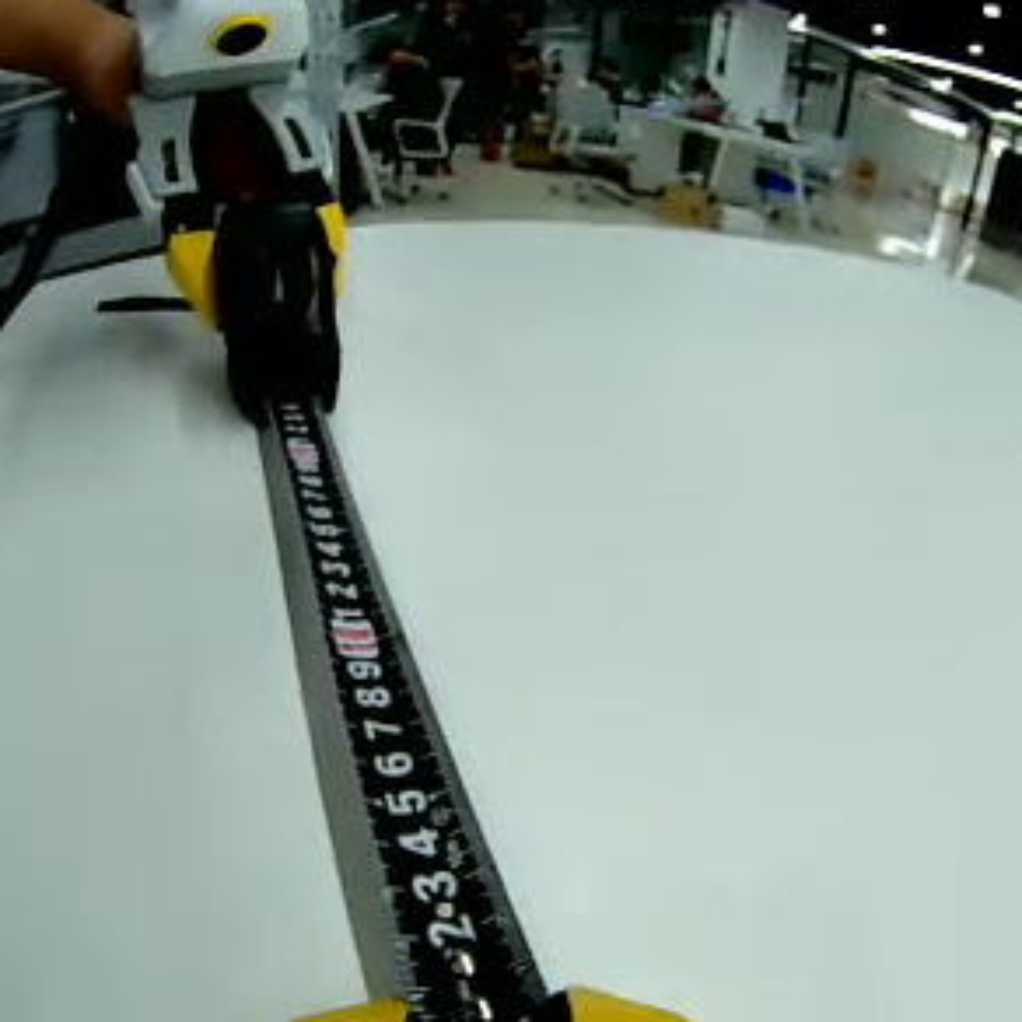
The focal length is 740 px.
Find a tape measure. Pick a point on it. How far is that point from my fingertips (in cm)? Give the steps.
Where the fingertips would meet: pixel (513, 962), depth ≈ 12.5 cm
Tape measure: pixel (453, 953), depth ≈ 11.8 cm
Forward = object depth - fingertip depth = 11.8 - 12.5 = -0.7 cm
Right of the fingertips ≈ -1.1 cm
Down from the fingertips ≈ -0.5 cm
Total distance = √(forward² + right² + down²) = √((-0.7)² + (-1.1)² + (-0.5)²) = 1.4 cm
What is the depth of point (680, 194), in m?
3.890
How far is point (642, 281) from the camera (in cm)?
47.9
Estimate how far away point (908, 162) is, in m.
4.124
